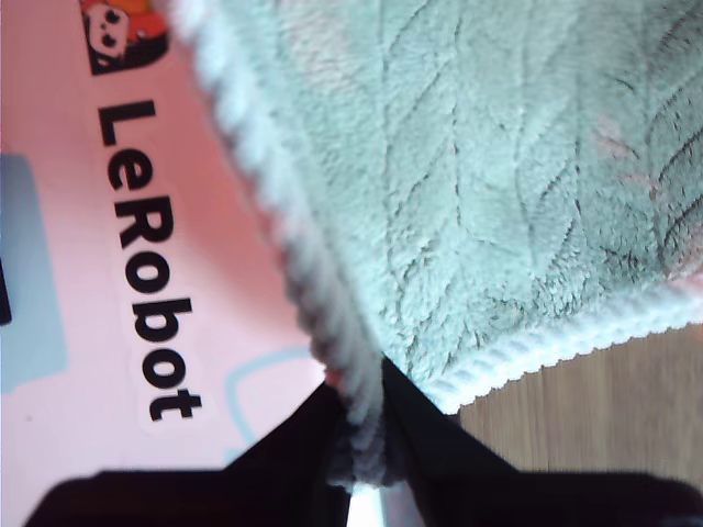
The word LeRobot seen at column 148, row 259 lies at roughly 17 centimeters from the camera.
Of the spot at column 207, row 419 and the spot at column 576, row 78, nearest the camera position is the spot at column 576, row 78.
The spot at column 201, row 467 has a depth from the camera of 18 centimeters.
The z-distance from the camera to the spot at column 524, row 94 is 15 centimeters.
